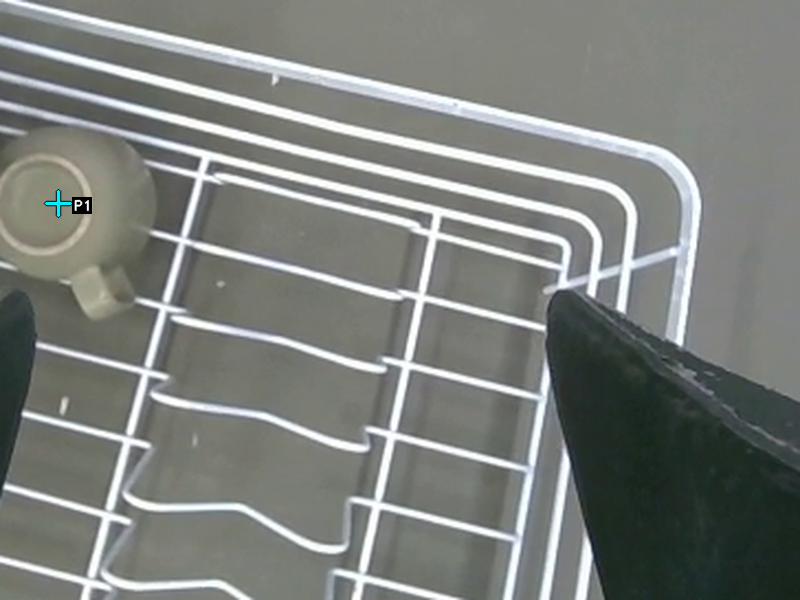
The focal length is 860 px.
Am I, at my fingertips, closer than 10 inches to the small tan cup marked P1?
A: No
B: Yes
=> B: Yes
